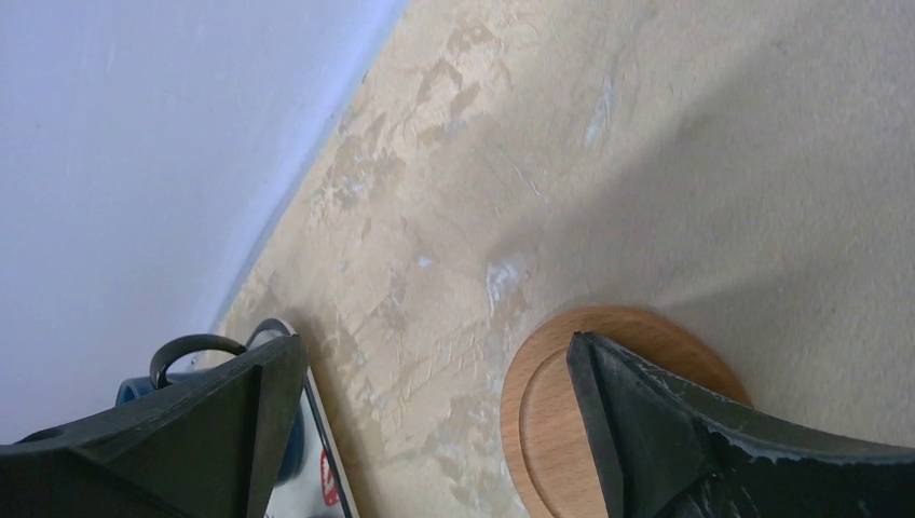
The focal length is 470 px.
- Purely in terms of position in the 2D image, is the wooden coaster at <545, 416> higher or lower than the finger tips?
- lower
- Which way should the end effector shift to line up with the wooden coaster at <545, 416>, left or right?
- right
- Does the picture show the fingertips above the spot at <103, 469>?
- yes
